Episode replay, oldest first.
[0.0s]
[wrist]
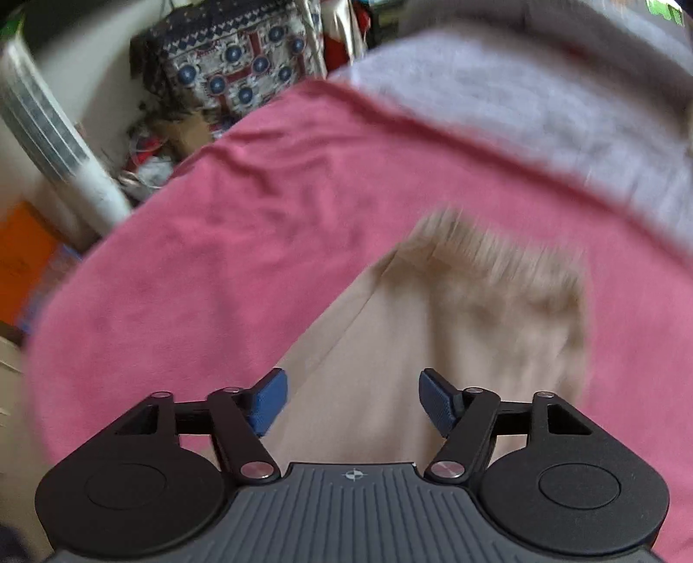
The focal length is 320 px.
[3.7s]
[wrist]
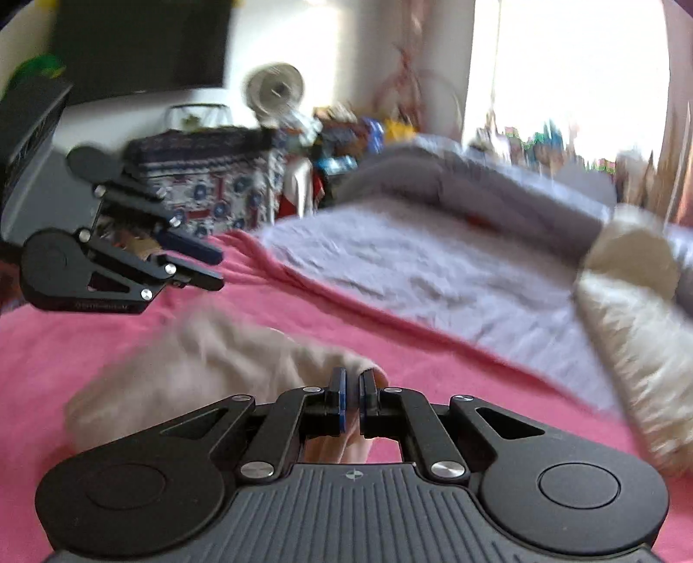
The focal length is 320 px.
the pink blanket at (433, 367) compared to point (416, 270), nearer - the pink blanket at (433, 367)
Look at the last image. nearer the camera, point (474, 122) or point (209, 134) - point (209, 134)
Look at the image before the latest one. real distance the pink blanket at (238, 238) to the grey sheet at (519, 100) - 42.3 cm
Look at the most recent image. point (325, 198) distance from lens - 175.7 cm
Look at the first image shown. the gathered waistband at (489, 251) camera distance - 22.5 cm
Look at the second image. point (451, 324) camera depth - 41.9 cm
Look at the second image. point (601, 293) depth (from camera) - 48.4 cm
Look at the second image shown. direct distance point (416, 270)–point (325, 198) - 134.8 cm
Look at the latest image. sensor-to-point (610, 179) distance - 157.2 cm
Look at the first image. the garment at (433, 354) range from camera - 19.5 cm
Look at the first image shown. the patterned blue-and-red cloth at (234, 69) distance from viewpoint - 93.2 cm
